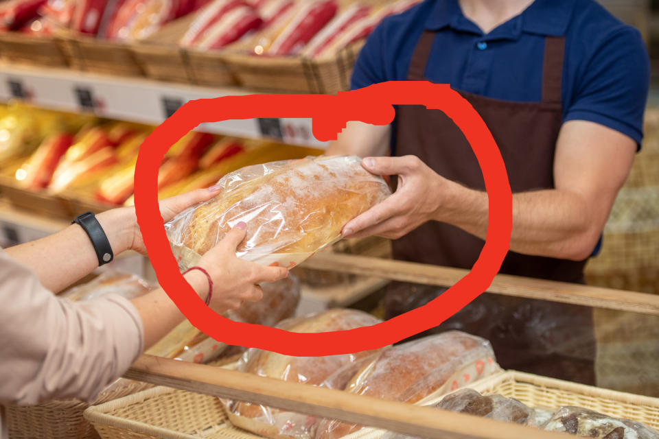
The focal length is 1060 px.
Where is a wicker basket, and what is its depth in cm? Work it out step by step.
Location: (295, 72)
Opposite edges: (232, 70), (351, 70)
Apparent size = 351 - 232 = 119 px
Physical size ≈ 23.7 cm
Distance = focal length · physical size / apparent size = 1060 · 23.7 / 119 = 211.1 cm
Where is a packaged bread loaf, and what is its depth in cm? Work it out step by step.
Location: (278, 209)
Opposite edges: (169, 238), (383, 182)
Apparent size = √((383 - 169)² + (238 - 182)²) = 221 px
Physical size ≈ 28.7 cm
Distance = focal length · physical size / apparent size = 1060 · 28.7 / 221 = 137.7 cm
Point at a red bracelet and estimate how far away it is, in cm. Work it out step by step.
Location: (209, 282)
Opposite edges: (195, 265), (210, 302)
Apparent size = √((210 - 195)² + (302 - 265)²) = 40 px
Physical size ≈ 4.7 cm
Distance = focal length · physical size / apparent size = 1060 · 4.7 / 40 = 124.5 cm
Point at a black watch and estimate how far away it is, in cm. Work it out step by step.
Location: (95, 236)
Opposite edges: (83, 213), (110, 261)
Apparent size = √((110 - 83)² + (261 - 213)²) = 55 px
Physical size ≈ 7.3 cm
Distance = focal length · physical size / apparent size = 1060 · 7.3 / 55 = 140.7 cm
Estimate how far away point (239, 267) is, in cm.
127.0
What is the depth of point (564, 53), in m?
1.66
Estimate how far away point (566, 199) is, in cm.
158.0
